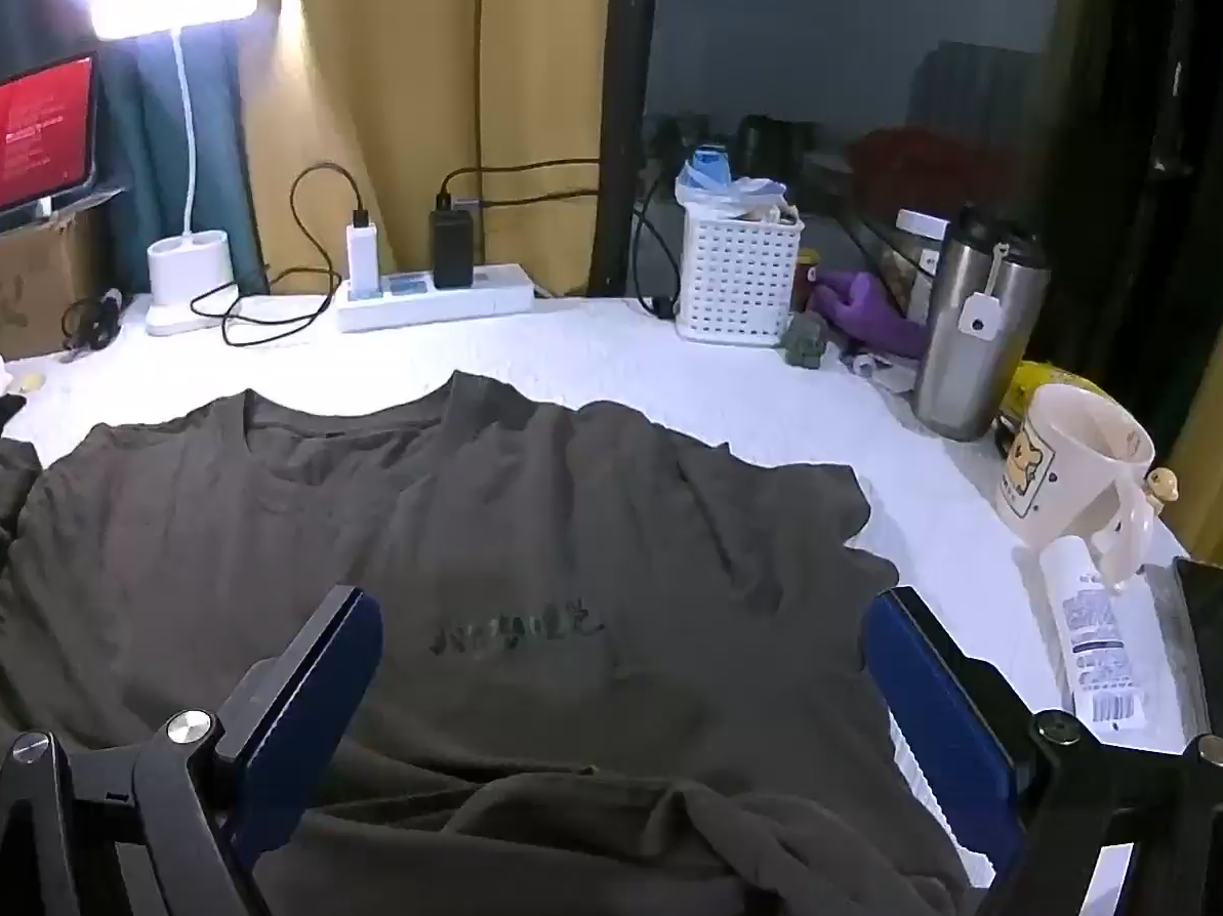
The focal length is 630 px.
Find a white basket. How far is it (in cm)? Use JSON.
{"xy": [734, 261], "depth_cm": 51.6}
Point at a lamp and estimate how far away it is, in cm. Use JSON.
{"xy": [194, 261], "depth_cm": 51.2}
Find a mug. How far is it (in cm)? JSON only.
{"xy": [1076, 464], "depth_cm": 30.2}
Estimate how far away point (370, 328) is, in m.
0.535
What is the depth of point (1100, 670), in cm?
23.5
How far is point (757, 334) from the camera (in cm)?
55.0
